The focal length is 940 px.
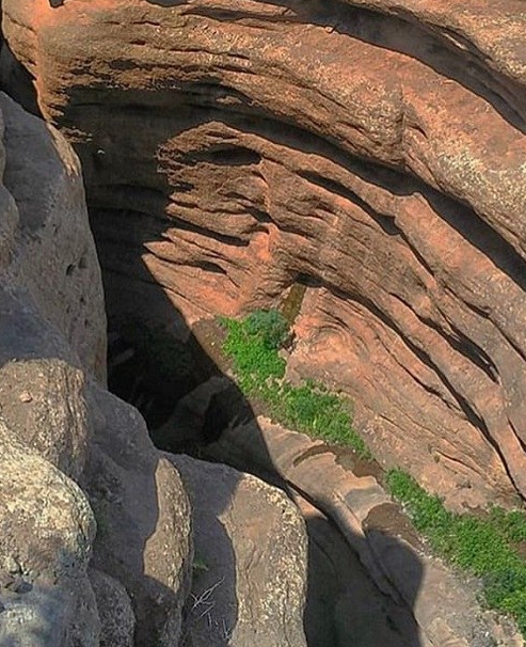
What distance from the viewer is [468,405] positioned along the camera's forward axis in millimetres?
10094

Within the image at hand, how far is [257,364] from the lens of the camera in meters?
12.3

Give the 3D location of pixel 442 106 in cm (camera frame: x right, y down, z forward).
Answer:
(166, -201, 892)

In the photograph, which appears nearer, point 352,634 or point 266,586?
point 266,586

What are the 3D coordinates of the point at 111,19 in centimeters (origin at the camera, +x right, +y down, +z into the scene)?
(-168, -336, 1040)

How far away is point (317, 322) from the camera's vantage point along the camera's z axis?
12338 millimetres

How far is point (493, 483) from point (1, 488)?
23.8 feet

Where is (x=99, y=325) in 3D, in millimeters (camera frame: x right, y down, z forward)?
(-1613, 16, 9217)

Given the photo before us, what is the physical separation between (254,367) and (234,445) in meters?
1.06

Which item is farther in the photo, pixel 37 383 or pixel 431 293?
pixel 431 293

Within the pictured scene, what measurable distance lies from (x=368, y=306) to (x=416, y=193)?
208 centimetres

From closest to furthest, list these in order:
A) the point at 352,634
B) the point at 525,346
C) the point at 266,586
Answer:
1. the point at 266,586
2. the point at 525,346
3. the point at 352,634

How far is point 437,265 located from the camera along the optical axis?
9.44 meters

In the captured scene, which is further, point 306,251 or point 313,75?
point 306,251

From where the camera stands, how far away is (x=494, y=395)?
9.77 m

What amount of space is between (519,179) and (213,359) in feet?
18.7

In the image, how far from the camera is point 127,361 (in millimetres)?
12987

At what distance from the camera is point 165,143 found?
11.7 m

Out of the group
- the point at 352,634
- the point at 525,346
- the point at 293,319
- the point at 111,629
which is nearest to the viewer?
the point at 111,629

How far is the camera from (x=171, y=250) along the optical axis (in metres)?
13.1

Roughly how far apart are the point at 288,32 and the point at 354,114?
1.28 m

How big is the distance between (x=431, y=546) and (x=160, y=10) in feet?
21.7

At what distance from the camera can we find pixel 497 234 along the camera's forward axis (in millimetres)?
8884
